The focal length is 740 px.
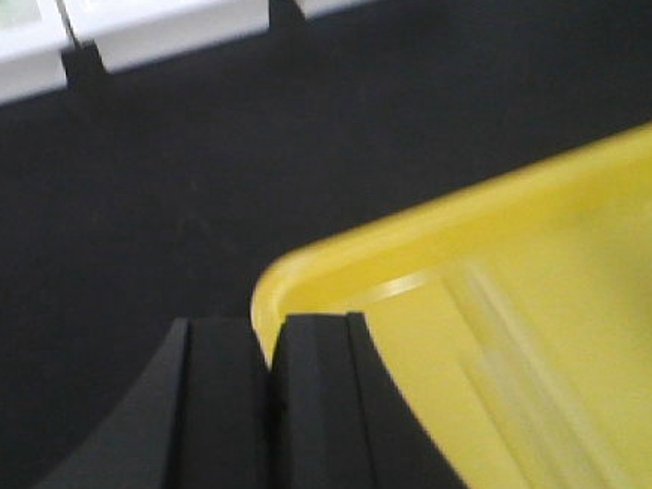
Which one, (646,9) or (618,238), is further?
(646,9)

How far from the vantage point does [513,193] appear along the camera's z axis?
1.352ft

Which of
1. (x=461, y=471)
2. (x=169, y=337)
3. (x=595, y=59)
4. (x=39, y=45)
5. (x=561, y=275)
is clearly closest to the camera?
(x=169, y=337)

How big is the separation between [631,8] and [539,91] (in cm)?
12.1

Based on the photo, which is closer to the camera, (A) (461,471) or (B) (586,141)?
(A) (461,471)

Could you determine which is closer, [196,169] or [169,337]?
[169,337]

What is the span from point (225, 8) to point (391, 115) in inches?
5.75

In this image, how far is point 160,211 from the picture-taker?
45.0 centimetres

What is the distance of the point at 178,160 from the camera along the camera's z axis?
47.7 centimetres

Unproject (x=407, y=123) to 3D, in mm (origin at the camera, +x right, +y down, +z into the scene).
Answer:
(54, -80, 490)

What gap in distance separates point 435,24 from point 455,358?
0.277 metres

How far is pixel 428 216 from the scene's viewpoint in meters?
0.403

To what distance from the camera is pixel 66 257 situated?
1.417 feet

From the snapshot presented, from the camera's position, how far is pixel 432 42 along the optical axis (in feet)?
1.770

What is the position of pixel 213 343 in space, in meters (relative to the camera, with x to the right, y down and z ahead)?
(-0.017, 0.015, 0.112)

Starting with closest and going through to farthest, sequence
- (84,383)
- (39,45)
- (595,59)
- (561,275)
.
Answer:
(84,383)
(561,275)
(39,45)
(595,59)

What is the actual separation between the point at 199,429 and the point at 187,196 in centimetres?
37.3

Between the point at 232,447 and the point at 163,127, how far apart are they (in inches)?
16.84

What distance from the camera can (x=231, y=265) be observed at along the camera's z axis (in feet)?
1.396

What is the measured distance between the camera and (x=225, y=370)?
106 millimetres

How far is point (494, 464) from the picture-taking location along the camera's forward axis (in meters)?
0.357

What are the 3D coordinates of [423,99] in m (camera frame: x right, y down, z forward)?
(0.066, -0.099, 0.502)

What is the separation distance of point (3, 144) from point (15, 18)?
112mm
